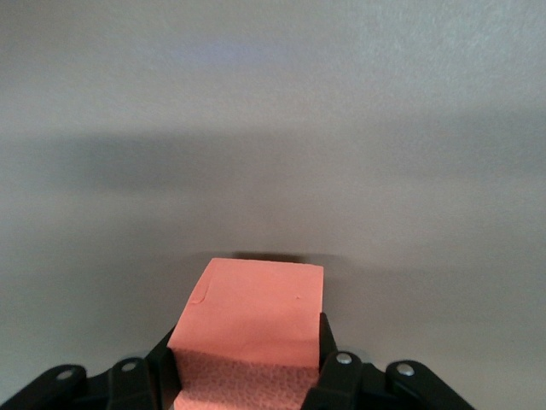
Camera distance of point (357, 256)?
7.2 in from the camera.
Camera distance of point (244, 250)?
7.3 in from the camera.
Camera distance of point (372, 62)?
5.9 in from the camera.
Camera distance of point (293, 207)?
6.9 in from the camera.
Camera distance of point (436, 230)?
6.8 in from the camera.
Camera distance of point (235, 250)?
7.3 in from the camera.
